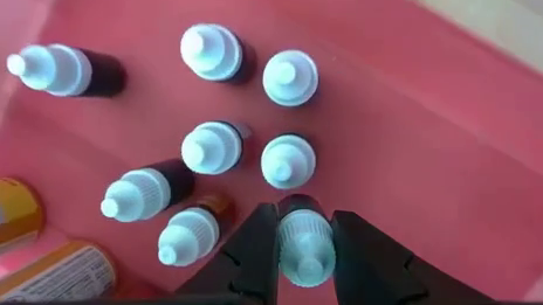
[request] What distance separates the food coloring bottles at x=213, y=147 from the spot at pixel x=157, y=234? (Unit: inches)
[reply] Looks like 2.8 inches.
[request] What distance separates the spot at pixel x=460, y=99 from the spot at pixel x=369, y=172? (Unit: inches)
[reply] Looks like 1.8 inches.
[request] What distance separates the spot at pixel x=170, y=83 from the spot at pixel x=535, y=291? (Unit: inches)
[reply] Looks like 6.8 inches.
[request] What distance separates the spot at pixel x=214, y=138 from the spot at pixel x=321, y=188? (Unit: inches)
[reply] Looks like 2.3 inches.
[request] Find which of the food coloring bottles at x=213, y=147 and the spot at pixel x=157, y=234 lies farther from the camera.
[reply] The more distant is the spot at pixel x=157, y=234.
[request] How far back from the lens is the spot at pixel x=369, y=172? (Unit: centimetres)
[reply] About 15.3 centimetres.
